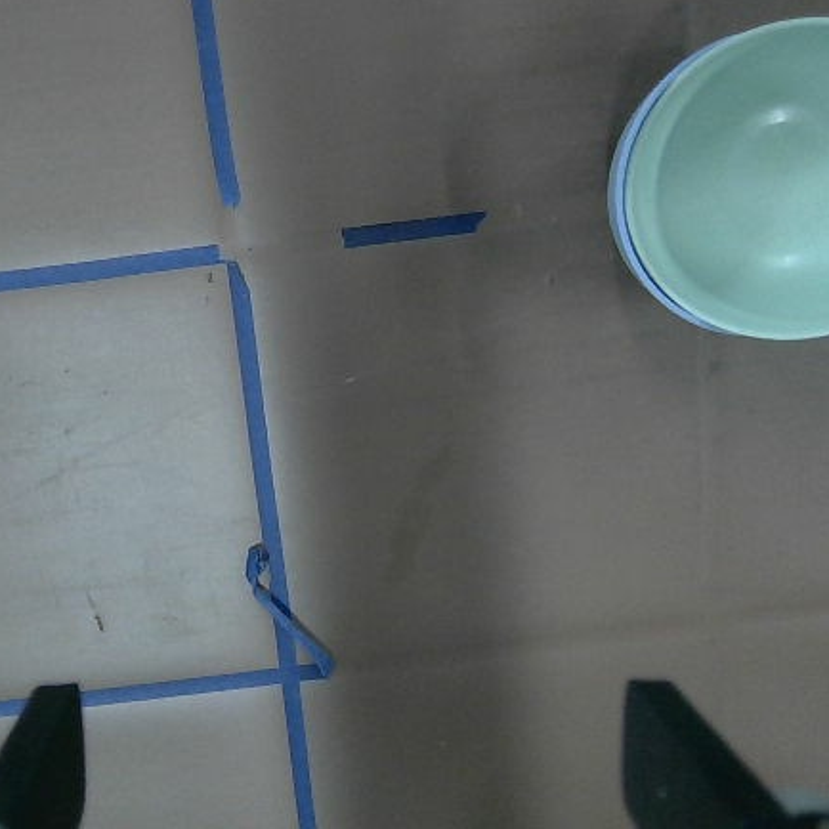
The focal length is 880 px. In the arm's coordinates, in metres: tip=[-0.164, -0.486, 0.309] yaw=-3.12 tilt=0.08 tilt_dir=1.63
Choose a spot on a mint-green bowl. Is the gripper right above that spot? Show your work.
Mint-green bowl: pixel (763, 169)
Where the gripper would land: (311, 371)
Gap right in the image ~ 0.224 m
Gap up in the image ~ 0.102 m
Image right, in the arm's axes = (cos(yaw), sin(yaw)) = (cos(-3.12), sin(-3.12)) = (-1.000, -0.022)
Image up, in the arm's axes = (-sin(yaw), cos(yaw)) = (0.022, -1.000)
Move = gap right * image right + gap up * image up = 0.224 * (-1.000, -0.022) + 0.102 * (0.022, -1.000) = (-0.222, -0.107) m
Goal = tip + move = (-0.164, -0.486) + (-0.222, -0.107) = (-0.386, -0.593) m
Distance to move = sqrt((-0.222)**2 + (-0.107)**2) = 0.246 m
Lined up (within 0.02 m)? 0.246 >= 0.02, so no
